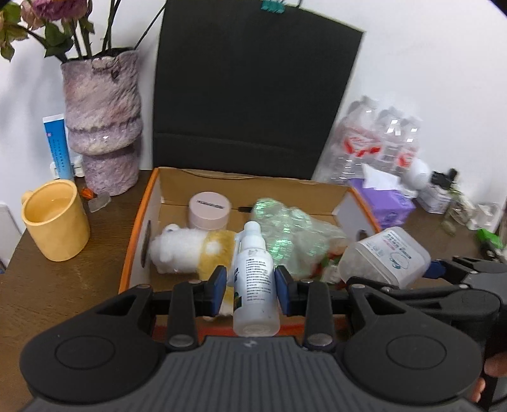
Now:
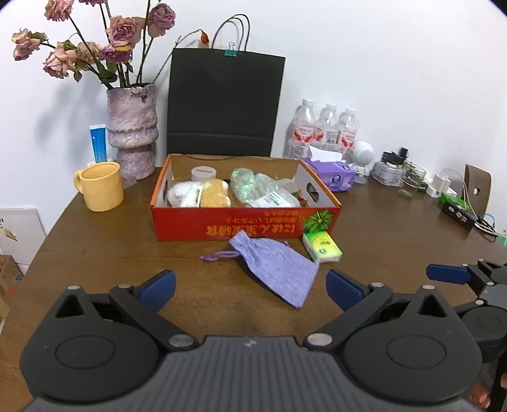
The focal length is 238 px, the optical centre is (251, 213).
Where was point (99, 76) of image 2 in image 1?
[45, 44]
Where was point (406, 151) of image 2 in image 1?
[455, 173]
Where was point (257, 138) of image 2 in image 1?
[300, 152]
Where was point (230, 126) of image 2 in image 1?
[258, 130]
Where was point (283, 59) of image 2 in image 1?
[359, 34]
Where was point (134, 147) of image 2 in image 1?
[102, 153]
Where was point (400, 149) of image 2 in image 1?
[450, 170]
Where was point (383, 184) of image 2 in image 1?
[426, 212]
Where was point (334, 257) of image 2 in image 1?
hidden
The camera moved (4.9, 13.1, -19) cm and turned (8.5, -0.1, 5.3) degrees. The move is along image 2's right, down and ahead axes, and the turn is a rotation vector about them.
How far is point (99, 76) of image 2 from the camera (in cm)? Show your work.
Same point in image 1: (45, 44)
Lens distortion: too large to triangulate
Depth ~ 36.9 cm
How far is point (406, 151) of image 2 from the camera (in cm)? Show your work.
Same point in image 1: (455, 173)
Lens distortion: too large to triangulate
Depth ~ 73.4 cm
